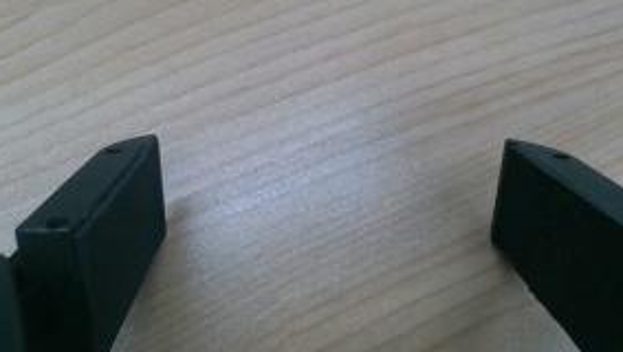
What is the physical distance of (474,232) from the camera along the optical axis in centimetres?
11.4

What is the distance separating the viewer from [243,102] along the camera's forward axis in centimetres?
12.3

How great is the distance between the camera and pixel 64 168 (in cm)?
11.4

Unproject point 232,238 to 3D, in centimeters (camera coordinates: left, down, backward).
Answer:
(1.8, 1.4, -11.0)

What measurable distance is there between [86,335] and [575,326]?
2.80 inches

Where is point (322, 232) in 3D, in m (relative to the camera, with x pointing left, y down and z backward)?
(-0.002, 0.013, -0.112)

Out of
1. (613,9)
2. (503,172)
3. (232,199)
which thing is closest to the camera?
(503,172)

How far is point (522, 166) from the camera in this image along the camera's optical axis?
0.277 feet

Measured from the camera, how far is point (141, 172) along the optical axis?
0.079 m

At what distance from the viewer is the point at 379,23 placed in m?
0.135

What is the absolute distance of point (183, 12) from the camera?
0.134 metres

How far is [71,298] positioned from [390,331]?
6.7cm

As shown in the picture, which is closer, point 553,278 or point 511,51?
point 553,278

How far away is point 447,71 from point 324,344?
76 millimetres

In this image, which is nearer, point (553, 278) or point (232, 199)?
point (553, 278)

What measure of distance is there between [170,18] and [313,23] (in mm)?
41

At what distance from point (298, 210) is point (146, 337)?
4.3cm

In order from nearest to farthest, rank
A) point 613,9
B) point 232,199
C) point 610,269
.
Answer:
point 610,269 → point 232,199 → point 613,9

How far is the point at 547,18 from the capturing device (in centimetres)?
13.8

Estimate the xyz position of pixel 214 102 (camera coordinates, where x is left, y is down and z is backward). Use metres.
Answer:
(0.025, -0.019, -0.123)

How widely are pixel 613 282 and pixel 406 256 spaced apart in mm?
48

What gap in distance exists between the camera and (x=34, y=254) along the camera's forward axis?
59mm

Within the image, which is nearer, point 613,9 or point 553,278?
point 553,278
